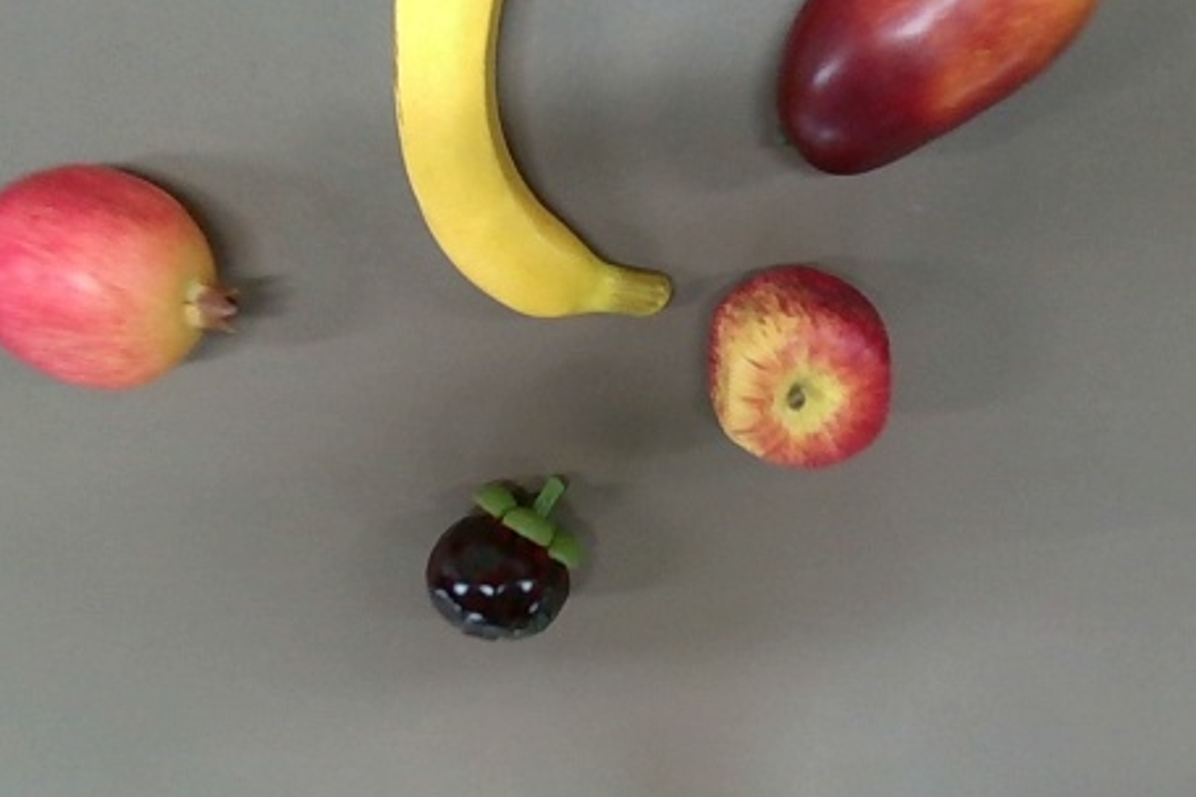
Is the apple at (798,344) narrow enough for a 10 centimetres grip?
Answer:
yep
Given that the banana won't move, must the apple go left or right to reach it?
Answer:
left
